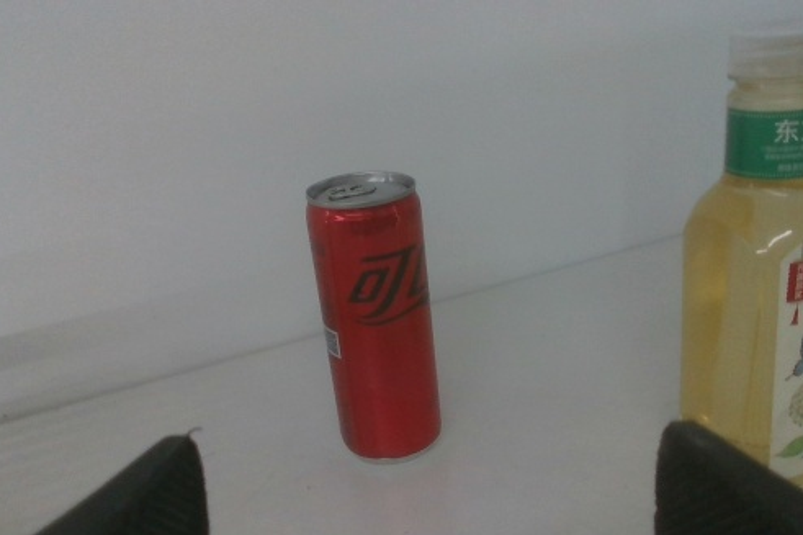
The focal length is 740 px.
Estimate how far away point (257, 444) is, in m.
0.443
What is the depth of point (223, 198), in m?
0.511
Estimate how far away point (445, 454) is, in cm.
41.4
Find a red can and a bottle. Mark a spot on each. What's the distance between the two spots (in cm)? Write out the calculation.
Red can: pixel (362, 211), depth ~ 34.0 cm
Bottle: pixel (776, 231), depth ~ 30.2 cm
Gap across the image ~ 17.1 cm
Depth gap = 34.0 - 30.2 = 3.8 cm
Straight-line distance = sqrt(gap across the image**2 + depth gap**2) = sqrt(17.1**2 + 3.8**2) = 17.5 cm
